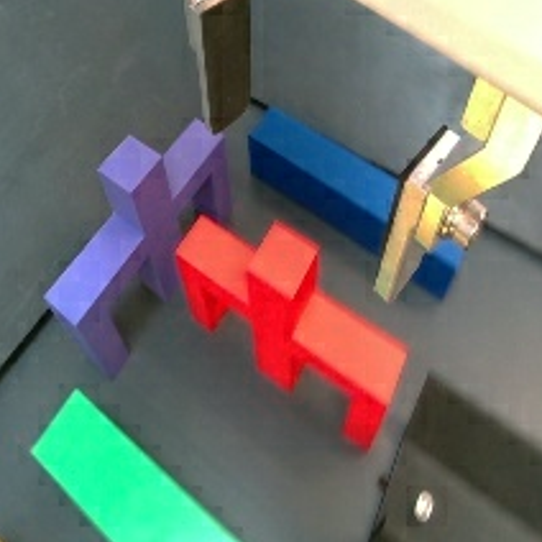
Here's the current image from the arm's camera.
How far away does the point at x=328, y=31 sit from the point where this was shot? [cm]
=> 39.3 centimeters.
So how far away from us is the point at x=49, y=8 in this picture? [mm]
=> 326 millimeters.
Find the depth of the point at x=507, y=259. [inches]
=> 13.5 inches.
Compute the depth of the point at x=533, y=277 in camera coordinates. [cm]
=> 33.5 centimeters.
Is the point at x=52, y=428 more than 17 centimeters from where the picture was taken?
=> Yes.
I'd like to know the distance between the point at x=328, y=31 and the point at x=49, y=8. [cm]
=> 24.9 centimeters.
